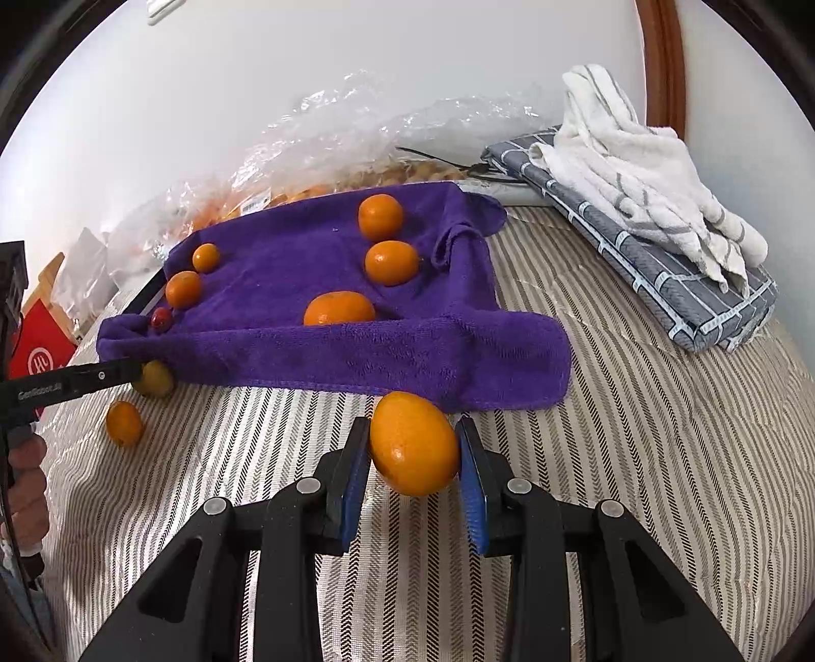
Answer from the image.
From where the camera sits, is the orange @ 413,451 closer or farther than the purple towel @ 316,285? Closer
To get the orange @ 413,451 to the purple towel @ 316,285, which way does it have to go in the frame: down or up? Up
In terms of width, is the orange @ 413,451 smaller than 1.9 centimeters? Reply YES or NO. NO
